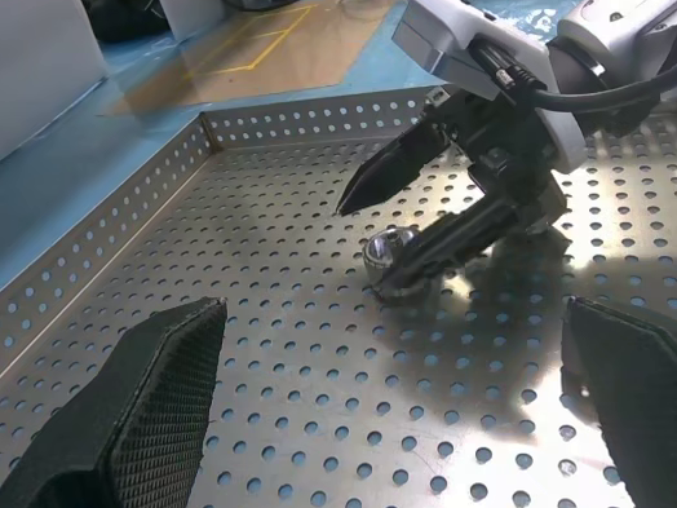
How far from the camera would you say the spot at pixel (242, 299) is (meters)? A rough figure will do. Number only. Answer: 0.30
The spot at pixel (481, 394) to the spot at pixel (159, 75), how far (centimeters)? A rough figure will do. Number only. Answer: 74
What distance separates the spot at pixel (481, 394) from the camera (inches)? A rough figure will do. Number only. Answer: 8
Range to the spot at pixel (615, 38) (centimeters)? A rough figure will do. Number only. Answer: 22
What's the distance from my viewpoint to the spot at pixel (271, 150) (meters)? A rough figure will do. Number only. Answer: 0.46
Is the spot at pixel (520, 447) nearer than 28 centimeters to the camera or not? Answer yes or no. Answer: Yes.
